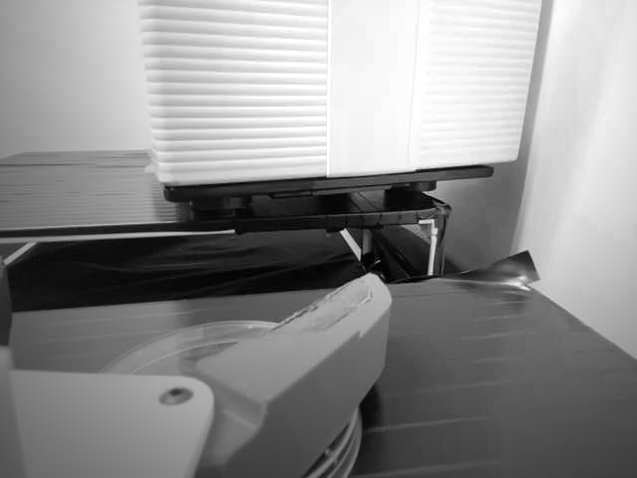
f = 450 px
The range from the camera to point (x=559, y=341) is 0.189 m.
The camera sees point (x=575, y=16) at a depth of 0.362 m.
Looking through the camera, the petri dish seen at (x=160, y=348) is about 0.194 m away.
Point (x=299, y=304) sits 0.233 m from the camera.
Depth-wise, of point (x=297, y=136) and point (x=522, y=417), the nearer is point (x=522, y=417).
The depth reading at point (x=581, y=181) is 0.378 m.
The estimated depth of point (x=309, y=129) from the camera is 0.344 m.
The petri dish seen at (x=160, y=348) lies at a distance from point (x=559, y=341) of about 0.169 m.
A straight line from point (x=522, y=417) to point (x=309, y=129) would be 0.254 m long.
